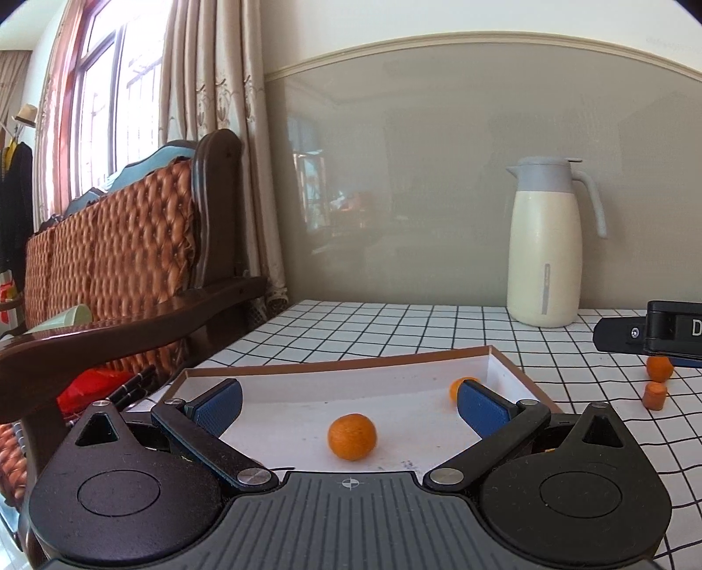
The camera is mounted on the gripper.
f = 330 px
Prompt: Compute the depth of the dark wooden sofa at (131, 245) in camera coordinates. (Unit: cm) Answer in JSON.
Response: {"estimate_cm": 65.5}

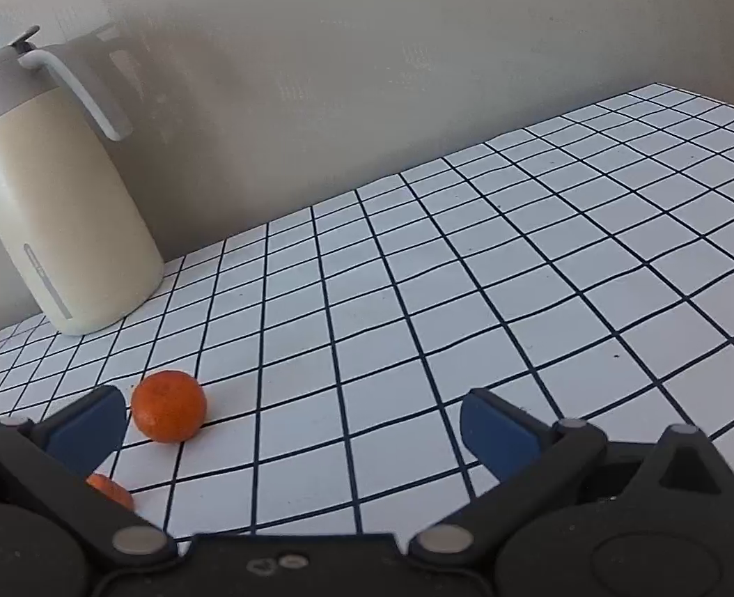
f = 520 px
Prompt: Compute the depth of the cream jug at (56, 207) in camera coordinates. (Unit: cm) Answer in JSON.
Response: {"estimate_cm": 37.7}

